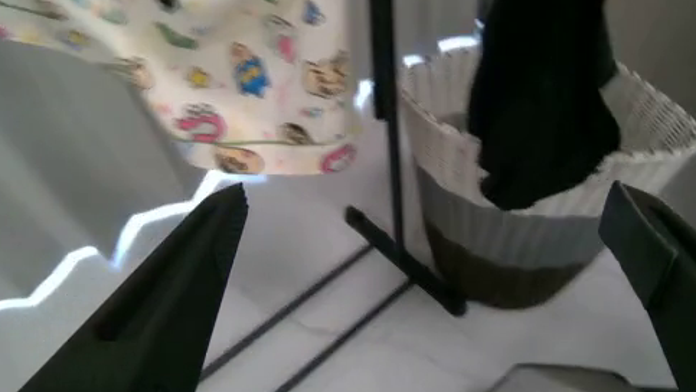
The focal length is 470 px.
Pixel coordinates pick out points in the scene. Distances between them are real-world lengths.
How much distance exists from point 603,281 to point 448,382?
42.5cm

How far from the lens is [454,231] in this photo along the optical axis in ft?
2.918

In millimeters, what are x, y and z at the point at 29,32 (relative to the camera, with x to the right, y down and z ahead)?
(-347, -179, 547)

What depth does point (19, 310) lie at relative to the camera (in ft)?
3.622

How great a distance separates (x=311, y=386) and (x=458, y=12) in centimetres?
134.2

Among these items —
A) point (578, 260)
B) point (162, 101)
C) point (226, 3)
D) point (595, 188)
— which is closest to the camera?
point (226, 3)

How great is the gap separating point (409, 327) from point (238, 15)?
72.3 cm

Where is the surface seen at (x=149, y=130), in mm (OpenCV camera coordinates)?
(-460, -152, 1140)

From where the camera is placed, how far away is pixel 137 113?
1.098 m

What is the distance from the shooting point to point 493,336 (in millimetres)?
947

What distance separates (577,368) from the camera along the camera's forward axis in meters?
0.664

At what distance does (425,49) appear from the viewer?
163.8 cm

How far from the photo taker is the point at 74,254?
117.8cm

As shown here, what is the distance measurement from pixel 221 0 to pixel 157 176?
33.96 inches

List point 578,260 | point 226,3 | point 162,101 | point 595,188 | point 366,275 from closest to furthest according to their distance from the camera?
point 226,3, point 162,101, point 595,188, point 578,260, point 366,275

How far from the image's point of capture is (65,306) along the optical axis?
3.618 ft

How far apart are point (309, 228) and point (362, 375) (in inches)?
16.00

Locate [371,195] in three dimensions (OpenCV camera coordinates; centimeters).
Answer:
(6.4, -0.1, 125.5)

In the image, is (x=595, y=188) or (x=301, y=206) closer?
(x=595, y=188)

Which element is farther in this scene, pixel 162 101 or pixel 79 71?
pixel 79 71

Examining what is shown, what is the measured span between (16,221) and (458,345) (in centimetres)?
98.0

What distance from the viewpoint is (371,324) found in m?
0.995

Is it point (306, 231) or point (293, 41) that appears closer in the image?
point (293, 41)
